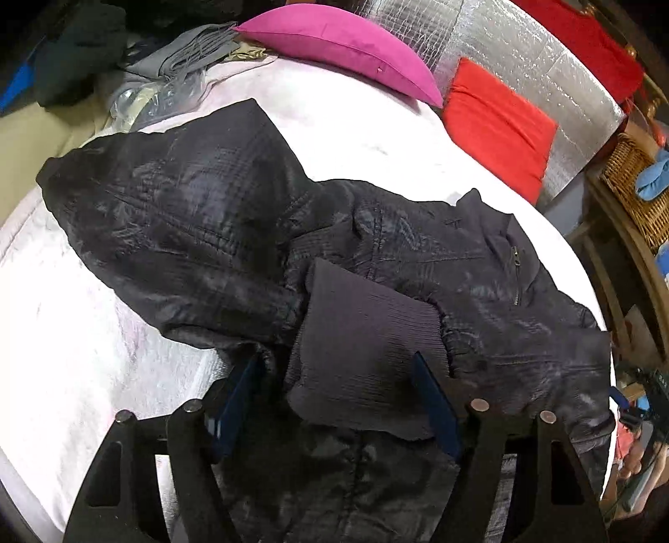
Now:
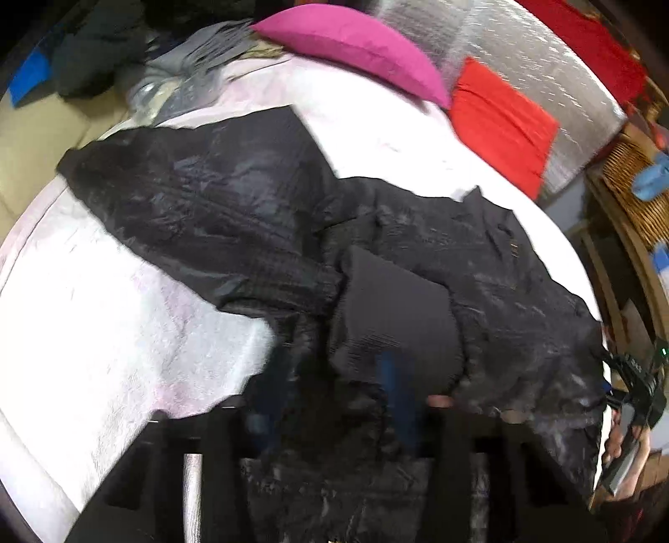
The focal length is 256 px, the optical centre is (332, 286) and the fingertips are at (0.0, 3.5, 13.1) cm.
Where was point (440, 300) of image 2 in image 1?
[426, 324]
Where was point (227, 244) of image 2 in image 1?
[176, 260]
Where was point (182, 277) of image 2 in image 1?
[126, 299]
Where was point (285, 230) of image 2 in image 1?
[232, 242]
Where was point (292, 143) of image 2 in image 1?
[248, 141]
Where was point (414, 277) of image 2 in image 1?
[394, 294]
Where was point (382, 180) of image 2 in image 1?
[368, 182]
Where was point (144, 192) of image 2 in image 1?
[109, 202]
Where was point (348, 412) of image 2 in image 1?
[312, 460]
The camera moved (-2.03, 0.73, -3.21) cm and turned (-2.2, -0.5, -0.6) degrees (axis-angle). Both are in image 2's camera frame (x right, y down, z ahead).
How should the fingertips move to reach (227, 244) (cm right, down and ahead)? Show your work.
Match in image 1: (176, 260)
Lens distortion: too large to triangulate
Depth ≈ 15.7 cm
Right of the camera ≈ -6.9 cm
Down from the camera ≈ -2.7 cm
From the fingertips = (right, down, depth) - fingertips = (-6.9, -2.7, 15.7) - (0.0, 3.5, 13.1) = (-6.9, -6.2, 2.6) cm
Between the fingers? no
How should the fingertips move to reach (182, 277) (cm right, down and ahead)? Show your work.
Match in image 1: (126, 299)
Lens distortion: too large to triangulate
Depth ≈ 15.7 cm
Right of the camera ≈ -10.5 cm
Down from the camera ≈ -0.6 cm
From the fingertips = (right, down, depth) - fingertips = (-10.5, -0.6, 15.7) - (0.0, 3.5, 13.1) = (-10.5, -4.1, 2.6) cm
Between the fingers? no
